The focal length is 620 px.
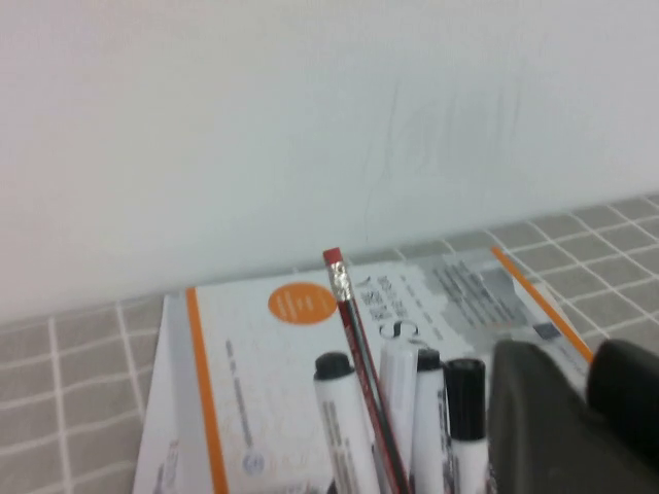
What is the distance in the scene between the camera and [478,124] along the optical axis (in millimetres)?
519

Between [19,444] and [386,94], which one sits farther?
[386,94]

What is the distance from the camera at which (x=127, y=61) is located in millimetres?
393

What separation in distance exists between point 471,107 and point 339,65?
0.411 feet

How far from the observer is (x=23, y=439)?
1.275 feet

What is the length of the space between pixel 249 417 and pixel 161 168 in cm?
18.5

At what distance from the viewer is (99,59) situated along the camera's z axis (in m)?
0.387

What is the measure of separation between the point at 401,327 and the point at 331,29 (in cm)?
21.9

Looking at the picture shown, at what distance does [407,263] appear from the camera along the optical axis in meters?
0.534

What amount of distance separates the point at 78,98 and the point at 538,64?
1.146ft

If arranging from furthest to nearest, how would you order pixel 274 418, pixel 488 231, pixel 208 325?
pixel 488 231, pixel 208 325, pixel 274 418

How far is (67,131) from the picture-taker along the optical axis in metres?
0.404

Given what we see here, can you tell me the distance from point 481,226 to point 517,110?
0.115 m

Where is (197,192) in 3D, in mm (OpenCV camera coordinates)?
(-94, -47, 465)

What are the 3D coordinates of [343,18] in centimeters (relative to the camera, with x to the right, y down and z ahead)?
(1.4, -16.2, 42.7)

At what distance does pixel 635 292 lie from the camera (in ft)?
1.701

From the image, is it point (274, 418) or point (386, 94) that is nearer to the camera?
point (274, 418)

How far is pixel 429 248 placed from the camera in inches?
22.13

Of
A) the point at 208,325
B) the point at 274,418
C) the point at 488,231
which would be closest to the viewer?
the point at 274,418

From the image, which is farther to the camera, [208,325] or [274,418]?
[208,325]

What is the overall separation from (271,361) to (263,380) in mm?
18

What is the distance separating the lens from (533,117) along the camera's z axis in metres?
0.536

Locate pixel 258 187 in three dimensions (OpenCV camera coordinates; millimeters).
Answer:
(-49, -52, 481)
